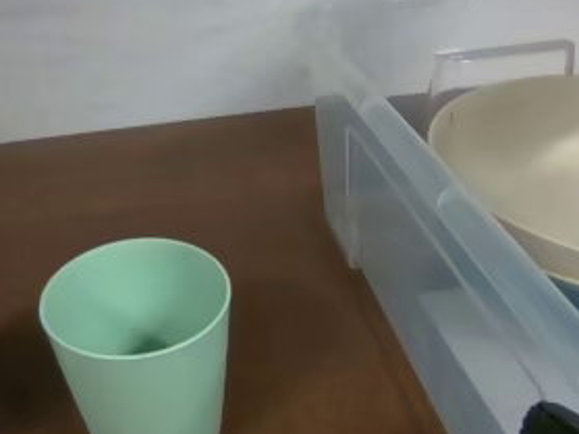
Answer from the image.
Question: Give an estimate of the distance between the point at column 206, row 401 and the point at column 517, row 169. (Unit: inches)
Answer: 10.1 inches

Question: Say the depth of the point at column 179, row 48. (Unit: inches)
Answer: 23.3 inches

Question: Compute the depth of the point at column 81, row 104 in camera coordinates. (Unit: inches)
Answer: 23.6 inches

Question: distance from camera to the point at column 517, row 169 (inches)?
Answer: 17.0 inches

